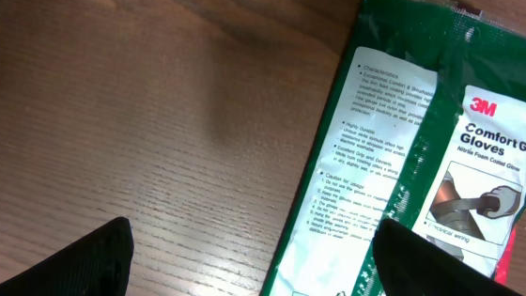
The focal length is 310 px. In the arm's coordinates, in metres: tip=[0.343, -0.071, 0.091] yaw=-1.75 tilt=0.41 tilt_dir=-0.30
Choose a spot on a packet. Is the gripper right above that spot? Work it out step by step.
Packet: at (429, 148)
Where the gripper would land: (241, 171)
Gap right in the image: about 0.111 m
Gap up in the image: about 0.017 m
Image right, in the arm's axes = (cos(yaw), sin(yaw)) = (cos(-1.75), sin(-1.75)) = (-0.178, -0.984)
Image up, in the arm's axes = (-sin(yaw), cos(yaw)) = (0.984, -0.178)
Move = gap right * image right + gap up * image up = 0.111 * (-0.178, -0.984) + 0.017 * (0.984, -0.178) = (-0.003, -0.112) m
New position = tip + move = (0.343, -0.071) + (-0.003, -0.112) = (0.340, -0.183) m
Distance to move = sqrt((-0.003)^2 + (-0.112)^2) = 0.112 m
Lined up (within 0.02 m)? 0.112 >= 0.02, so no
